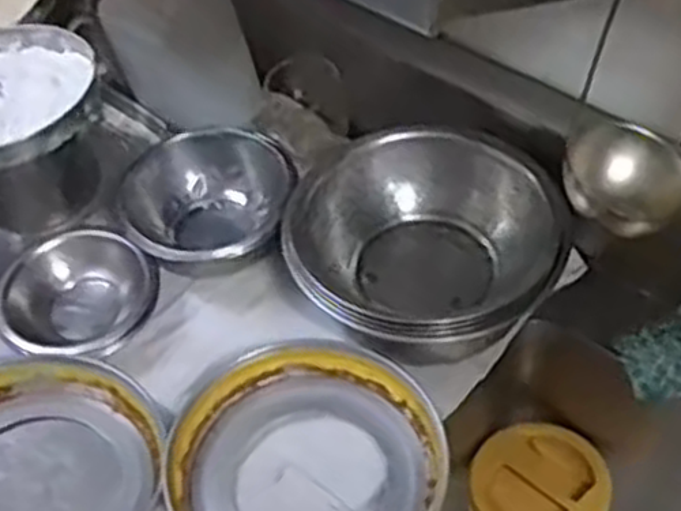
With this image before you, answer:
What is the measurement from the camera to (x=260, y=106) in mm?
1133

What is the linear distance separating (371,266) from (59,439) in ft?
1.094

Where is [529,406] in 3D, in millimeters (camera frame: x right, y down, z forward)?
(209, 171, 1074)

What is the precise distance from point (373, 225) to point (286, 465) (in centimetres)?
25.0

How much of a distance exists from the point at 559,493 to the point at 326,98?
48.2 centimetres

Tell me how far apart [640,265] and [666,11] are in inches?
10.39

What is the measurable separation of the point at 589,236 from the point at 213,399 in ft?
1.339

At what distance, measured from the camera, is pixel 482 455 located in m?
1.019

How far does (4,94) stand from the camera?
1061 mm

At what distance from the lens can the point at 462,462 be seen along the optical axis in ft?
3.340

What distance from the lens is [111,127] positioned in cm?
117.1

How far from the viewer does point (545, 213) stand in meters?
0.871

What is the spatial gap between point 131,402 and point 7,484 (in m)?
0.131

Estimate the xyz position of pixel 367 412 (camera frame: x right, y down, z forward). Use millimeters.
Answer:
(23, 143, 868)

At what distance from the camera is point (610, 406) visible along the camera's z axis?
1.058m

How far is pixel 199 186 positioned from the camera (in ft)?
3.364

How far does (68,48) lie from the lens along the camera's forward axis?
1.069 meters

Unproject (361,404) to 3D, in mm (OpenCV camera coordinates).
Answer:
(19, 137, 873)
